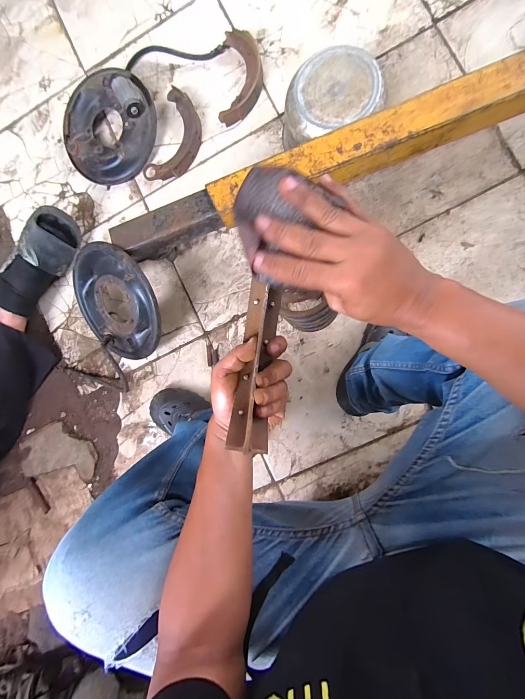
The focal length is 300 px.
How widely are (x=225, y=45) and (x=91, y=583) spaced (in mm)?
1094

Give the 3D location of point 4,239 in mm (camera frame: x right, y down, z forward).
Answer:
(-738, -315, 860)

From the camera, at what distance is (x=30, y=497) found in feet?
2.661

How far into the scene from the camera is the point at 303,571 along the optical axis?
0.345 metres

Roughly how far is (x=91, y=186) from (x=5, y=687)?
124.8 centimetres

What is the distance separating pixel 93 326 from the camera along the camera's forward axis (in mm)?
773

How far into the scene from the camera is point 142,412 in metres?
0.788

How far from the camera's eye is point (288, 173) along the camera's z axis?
24.1 centimetres

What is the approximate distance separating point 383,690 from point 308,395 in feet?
1.784

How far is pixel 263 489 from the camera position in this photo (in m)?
0.733

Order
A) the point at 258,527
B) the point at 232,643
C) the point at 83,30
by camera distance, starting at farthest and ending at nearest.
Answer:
the point at 83,30
the point at 258,527
the point at 232,643

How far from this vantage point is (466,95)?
51.7 cm

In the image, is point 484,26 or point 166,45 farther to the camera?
point 166,45

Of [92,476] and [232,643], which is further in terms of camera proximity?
[92,476]

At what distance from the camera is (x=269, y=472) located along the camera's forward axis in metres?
0.728

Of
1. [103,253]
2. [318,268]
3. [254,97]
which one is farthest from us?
[254,97]

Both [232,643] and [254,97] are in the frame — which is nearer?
[232,643]

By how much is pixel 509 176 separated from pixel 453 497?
72.9 cm

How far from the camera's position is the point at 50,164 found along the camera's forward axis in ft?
2.759

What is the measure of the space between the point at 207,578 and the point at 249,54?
1021mm

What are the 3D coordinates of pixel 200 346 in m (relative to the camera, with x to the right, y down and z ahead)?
(-0.157, -0.007, 0.768)

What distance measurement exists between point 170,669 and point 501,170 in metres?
0.992

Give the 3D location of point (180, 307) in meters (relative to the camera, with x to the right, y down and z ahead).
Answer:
(-0.212, -0.109, 0.775)
